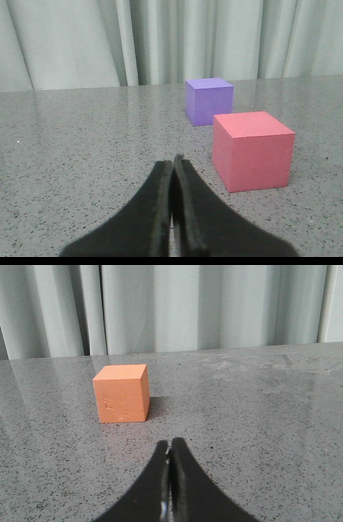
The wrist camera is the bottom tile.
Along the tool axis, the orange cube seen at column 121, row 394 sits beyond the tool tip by 21 cm.
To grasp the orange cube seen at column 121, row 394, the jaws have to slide left.
